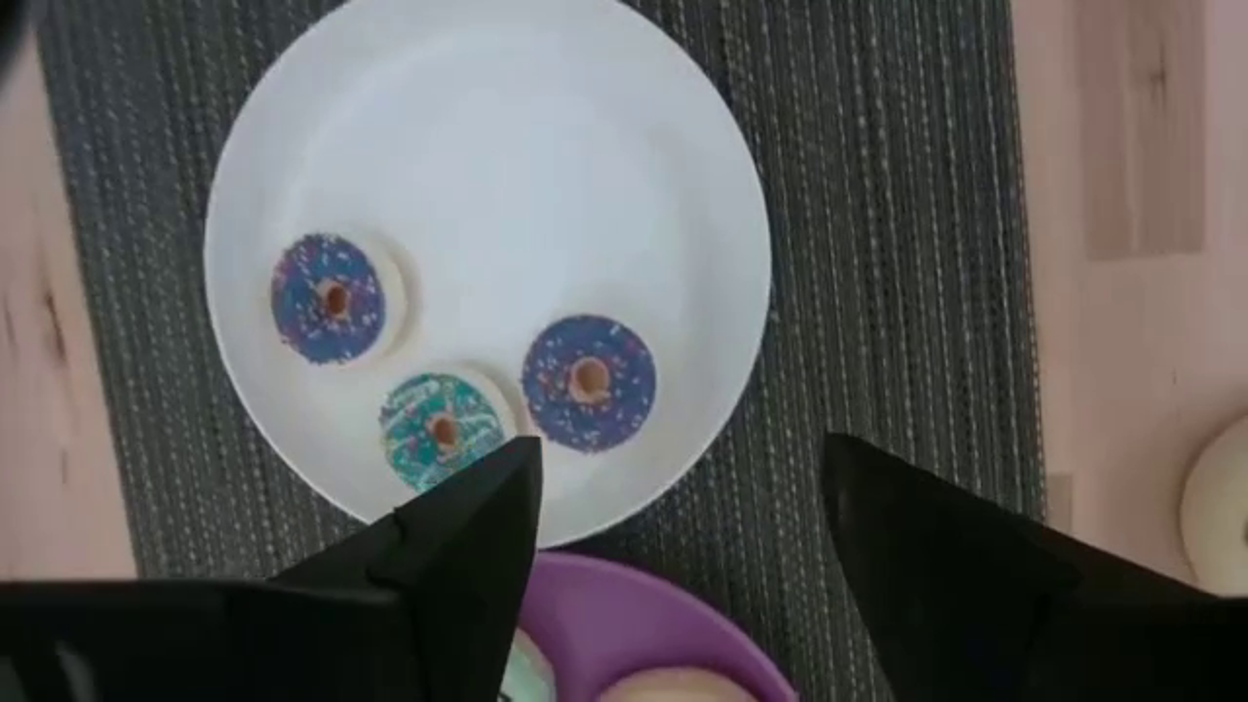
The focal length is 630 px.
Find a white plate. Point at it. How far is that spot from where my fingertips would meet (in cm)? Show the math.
Where the fingertips would meet: at (687, 468), depth ≈ 11.0 cm
White plate: at (587, 156), depth ≈ 22.5 cm
Ahead = object depth − fingertip depth = 22.5 − 11.0 = 11.5 cm
Right of the fingertips ≈ -2.5 cm
Down from the fingertips ≈ -9.1 cm
Distance = √(ahead² + right² + down²) = √(11.5² + (-2.5)² + (-9.1)²) = 14.9 cm
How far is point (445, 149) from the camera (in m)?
0.229
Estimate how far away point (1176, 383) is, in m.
0.215
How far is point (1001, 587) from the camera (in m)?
0.061
